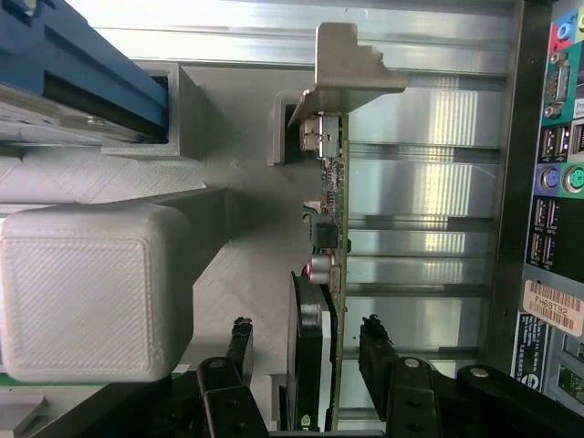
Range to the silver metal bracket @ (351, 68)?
It's 2.8 inches away.
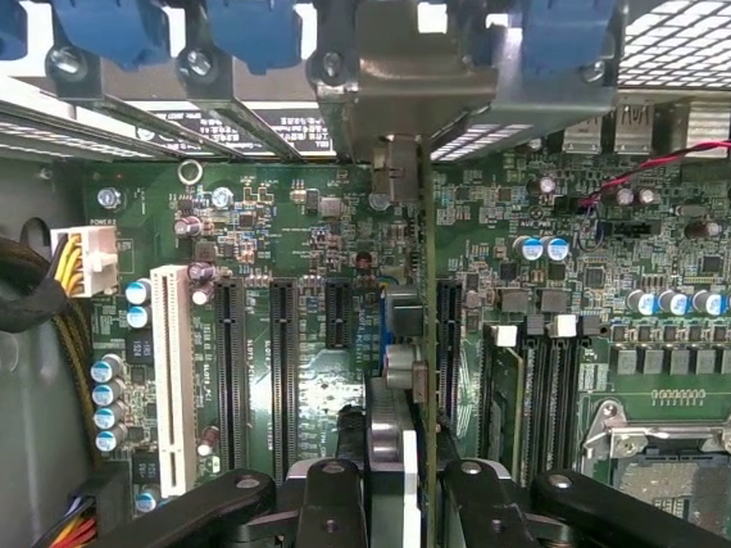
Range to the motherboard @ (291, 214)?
It's 7.4 inches away.
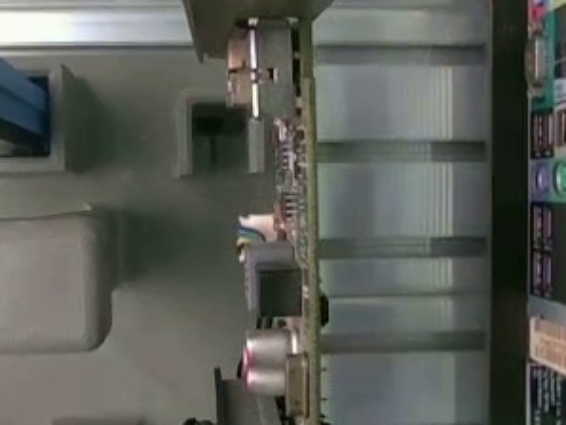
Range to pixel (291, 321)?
It's 5.5 inches away.
